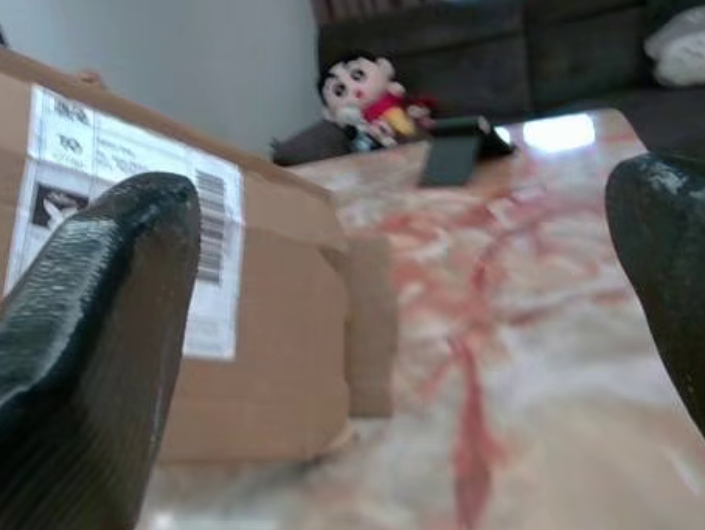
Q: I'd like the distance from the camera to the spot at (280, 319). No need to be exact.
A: Its depth is about 0.30 m.
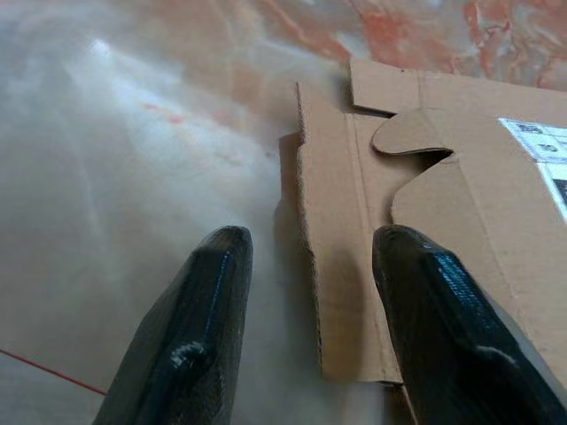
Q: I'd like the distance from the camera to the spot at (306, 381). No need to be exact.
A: Its depth is about 0.10 m.
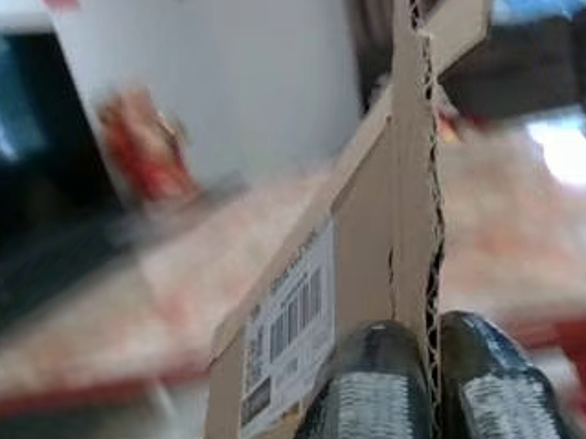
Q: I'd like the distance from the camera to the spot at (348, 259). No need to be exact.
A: Its depth is about 0.16 m.
